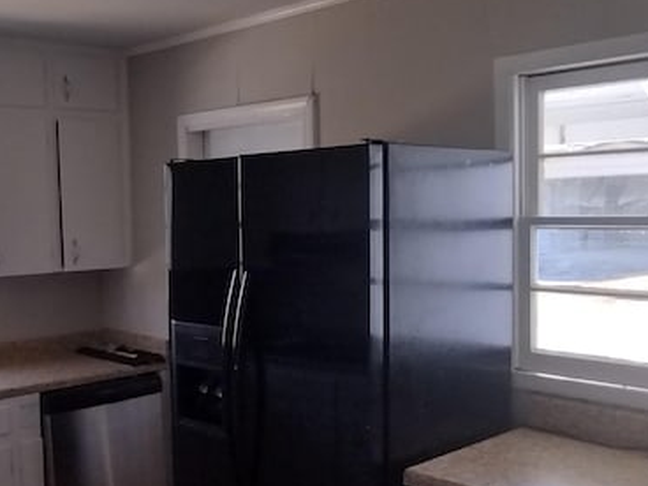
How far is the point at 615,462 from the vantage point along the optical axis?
2354 millimetres

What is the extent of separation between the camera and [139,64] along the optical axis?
167 inches

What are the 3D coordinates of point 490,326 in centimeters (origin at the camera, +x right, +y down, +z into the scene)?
(52, 26, 264)

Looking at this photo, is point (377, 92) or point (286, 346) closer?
point (286, 346)

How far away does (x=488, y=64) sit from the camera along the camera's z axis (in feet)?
9.20

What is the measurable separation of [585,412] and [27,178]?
272cm

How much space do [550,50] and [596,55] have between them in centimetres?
15

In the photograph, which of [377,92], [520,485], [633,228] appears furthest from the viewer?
[377,92]

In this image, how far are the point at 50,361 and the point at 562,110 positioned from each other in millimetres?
2651

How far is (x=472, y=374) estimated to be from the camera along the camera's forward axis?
2.55 m

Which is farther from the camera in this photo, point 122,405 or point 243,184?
point 122,405

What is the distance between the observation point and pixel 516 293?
279 centimetres

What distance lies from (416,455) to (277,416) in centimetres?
41

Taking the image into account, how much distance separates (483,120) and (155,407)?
2.06 metres

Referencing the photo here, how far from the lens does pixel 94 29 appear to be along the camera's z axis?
3739 mm

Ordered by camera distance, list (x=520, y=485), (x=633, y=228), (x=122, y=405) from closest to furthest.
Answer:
(x=520, y=485), (x=633, y=228), (x=122, y=405)

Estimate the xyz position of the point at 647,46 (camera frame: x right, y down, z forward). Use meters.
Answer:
(0.91, -0.55, 2.44)

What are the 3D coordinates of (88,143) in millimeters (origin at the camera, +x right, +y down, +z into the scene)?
(-1169, -493, 4180)

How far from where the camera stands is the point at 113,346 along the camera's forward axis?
4.33m

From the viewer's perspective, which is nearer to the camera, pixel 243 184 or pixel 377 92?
pixel 243 184

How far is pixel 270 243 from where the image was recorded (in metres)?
2.44

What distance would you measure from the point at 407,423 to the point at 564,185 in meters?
0.95

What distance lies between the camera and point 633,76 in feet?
8.30
